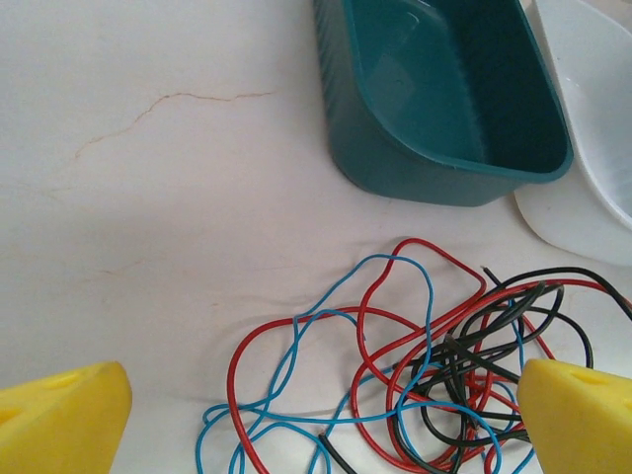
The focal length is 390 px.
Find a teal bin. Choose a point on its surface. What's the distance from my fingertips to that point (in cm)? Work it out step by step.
Where the fingertips would meet: at (323, 380), depth ~ 9.4 cm
Teal bin: at (444, 111), depth ~ 31.8 cm
Forward = object depth - fingertip depth = 31.8 - 9.4 = 22.4 cm
Right of the fingertips ~ 10.4 cm
Down from the fingertips ~ -13.8 cm
Straight-line distance = sqrt(forward**2 + right**2 + down**2) = sqrt(22.4**2 + 10.4**2 + (-13.8)**2) = 28.3 cm
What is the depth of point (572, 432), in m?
0.075
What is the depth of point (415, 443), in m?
0.206
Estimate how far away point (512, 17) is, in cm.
30.4
